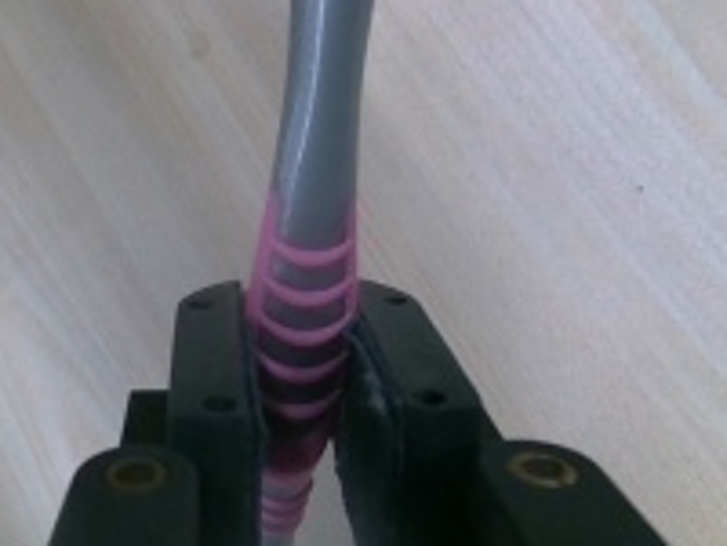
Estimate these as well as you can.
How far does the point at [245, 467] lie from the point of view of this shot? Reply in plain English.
Its depth is about 7.3 centimetres.
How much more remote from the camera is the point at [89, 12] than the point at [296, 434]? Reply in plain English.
9.7 centimetres behind.
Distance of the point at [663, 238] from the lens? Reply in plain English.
It's 17.2 centimetres away.
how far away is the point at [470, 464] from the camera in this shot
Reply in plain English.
That's 7.6 centimetres.
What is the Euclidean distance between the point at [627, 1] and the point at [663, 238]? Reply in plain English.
About 4.8 centimetres, straight-line.
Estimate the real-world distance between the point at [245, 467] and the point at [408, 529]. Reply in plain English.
I'd say 1.7 centimetres.
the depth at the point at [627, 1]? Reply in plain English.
Estimated at 17.3 centimetres.
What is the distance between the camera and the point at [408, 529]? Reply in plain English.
Estimated at 7.7 centimetres.
